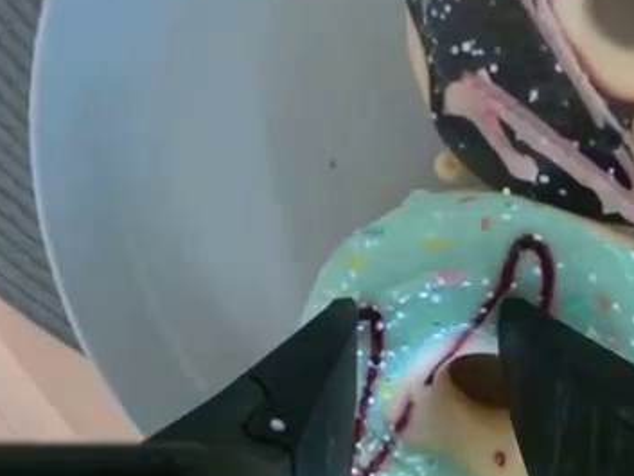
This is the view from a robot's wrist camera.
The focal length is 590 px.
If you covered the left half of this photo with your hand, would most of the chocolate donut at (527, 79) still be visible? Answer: yes
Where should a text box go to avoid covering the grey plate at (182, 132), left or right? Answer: right
